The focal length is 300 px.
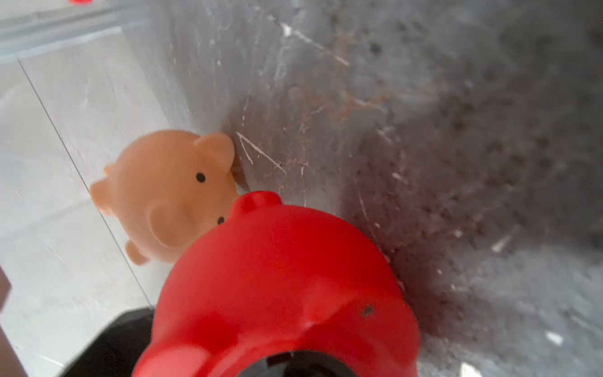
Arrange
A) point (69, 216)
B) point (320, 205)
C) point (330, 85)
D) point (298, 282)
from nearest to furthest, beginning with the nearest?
point (298, 282) → point (330, 85) → point (320, 205) → point (69, 216)

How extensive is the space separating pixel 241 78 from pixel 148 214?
0.112 metres

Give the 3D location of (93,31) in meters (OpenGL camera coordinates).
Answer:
(-0.379, 0.264, -0.585)

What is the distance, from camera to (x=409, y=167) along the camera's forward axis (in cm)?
9.5

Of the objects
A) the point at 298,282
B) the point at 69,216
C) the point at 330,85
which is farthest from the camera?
the point at 69,216

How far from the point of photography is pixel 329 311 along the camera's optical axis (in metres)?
0.081

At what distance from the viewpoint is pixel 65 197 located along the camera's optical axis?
537 mm

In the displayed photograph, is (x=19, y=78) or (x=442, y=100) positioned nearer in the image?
(x=442, y=100)

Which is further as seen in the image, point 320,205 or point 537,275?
point 320,205

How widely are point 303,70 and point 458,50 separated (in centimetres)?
6.6

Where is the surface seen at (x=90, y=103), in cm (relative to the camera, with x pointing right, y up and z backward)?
(-38.4, 14.2, -57.3)

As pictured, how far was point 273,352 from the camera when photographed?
0.261 feet

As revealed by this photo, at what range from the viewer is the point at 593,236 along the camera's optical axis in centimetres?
6.0

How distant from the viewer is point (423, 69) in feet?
0.260

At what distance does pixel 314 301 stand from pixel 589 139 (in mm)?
66

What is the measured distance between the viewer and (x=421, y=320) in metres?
0.122

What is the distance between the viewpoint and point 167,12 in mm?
253

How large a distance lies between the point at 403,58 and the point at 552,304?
0.068 meters

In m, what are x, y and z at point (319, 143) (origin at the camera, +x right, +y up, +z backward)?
(0.008, 0.018, -0.136)

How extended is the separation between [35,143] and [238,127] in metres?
0.520

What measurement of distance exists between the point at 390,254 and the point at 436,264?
0.023m

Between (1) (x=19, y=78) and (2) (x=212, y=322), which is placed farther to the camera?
(1) (x=19, y=78)

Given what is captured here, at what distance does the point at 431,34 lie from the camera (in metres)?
0.074
